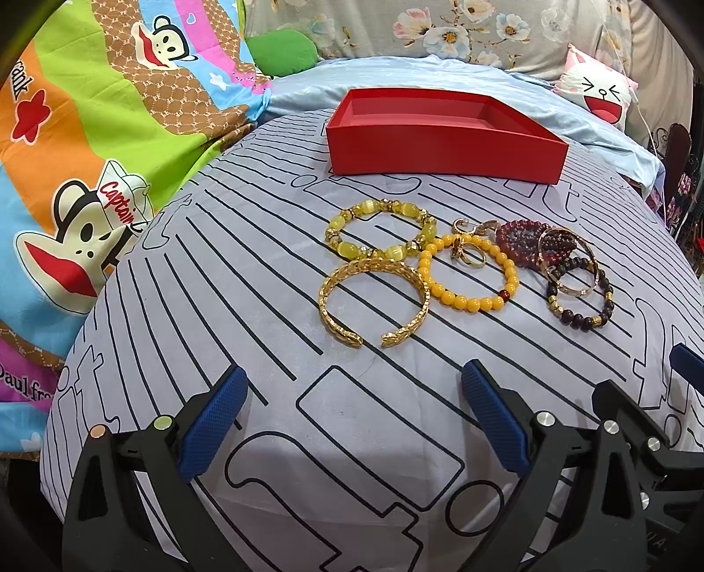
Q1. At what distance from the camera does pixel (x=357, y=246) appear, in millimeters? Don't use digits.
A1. one hundred seventy-two millimetres

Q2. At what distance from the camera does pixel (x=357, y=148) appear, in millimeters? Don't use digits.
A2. two hundred sixteen millimetres

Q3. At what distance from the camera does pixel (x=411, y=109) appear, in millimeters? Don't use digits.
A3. three hundred sixty-nine millimetres

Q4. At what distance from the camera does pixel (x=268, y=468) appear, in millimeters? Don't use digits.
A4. ninety-four millimetres

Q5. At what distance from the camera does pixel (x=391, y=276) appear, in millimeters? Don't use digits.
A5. one hundred sixty millimetres

